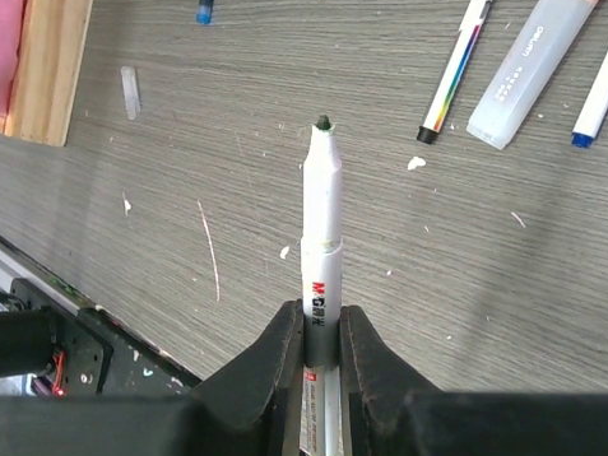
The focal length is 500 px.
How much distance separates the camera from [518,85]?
0.759 ft

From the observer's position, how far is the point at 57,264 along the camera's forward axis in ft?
1.728

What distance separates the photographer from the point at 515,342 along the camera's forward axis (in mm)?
236

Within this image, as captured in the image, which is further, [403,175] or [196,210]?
[196,210]

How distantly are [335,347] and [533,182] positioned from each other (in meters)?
0.155

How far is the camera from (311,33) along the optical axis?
33.2cm

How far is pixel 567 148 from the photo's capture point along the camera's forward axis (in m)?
0.228

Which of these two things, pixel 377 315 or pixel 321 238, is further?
pixel 377 315

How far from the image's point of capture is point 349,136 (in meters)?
0.307

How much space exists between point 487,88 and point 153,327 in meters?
0.313

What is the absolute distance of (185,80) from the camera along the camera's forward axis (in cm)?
41.0

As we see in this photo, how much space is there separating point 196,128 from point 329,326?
0.301m

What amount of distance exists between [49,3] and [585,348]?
1.704 feet

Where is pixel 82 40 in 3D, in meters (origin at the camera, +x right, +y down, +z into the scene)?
(-0.218, -0.185, 0.511)

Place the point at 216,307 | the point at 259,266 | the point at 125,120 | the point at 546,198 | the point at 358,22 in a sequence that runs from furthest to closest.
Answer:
the point at 125,120, the point at 216,307, the point at 259,266, the point at 358,22, the point at 546,198

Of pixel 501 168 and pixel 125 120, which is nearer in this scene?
pixel 501 168

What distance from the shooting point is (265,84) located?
1.162ft

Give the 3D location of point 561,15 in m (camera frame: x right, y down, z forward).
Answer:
(0.115, -0.095, 0.220)

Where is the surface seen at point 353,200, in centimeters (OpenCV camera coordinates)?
(3.0, -1.6, 30.1)

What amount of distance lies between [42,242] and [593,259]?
53.0cm

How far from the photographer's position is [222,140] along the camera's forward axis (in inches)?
14.89

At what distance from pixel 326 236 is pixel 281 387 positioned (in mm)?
41

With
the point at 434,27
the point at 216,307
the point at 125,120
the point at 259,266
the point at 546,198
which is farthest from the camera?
the point at 125,120
